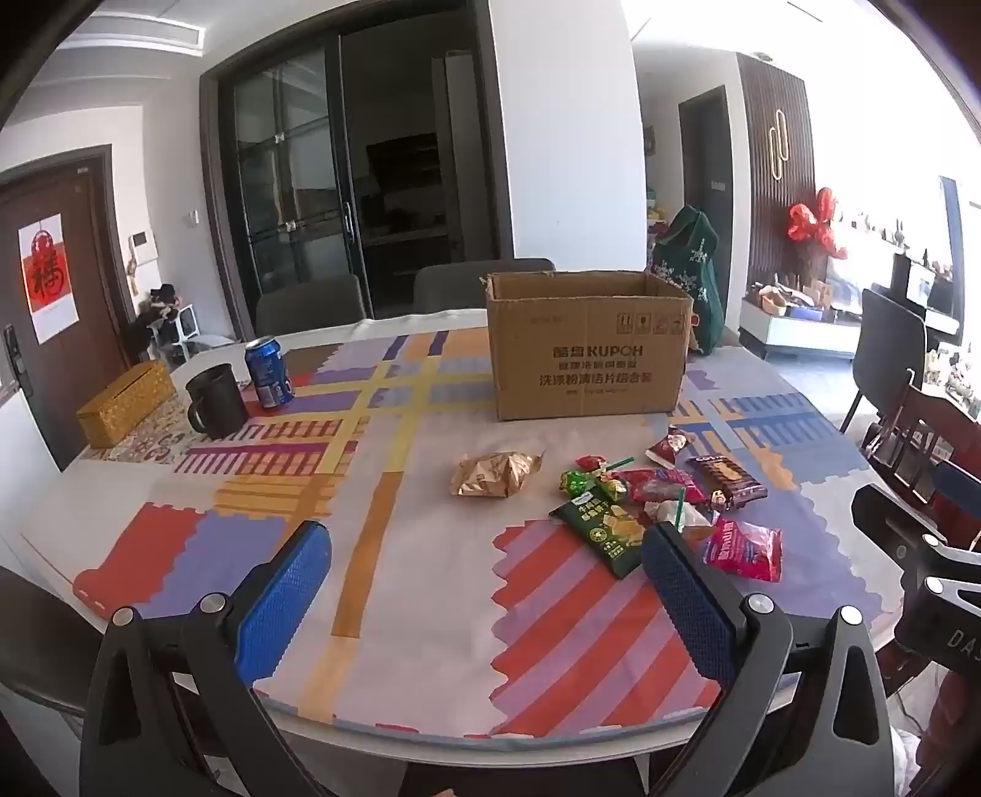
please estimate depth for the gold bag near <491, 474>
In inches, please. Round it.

13

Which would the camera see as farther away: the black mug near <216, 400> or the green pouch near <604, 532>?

black mug

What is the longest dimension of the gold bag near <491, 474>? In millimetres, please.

72

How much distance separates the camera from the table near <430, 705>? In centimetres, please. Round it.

18

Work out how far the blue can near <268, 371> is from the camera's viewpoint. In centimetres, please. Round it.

51

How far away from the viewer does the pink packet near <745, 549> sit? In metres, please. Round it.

0.22

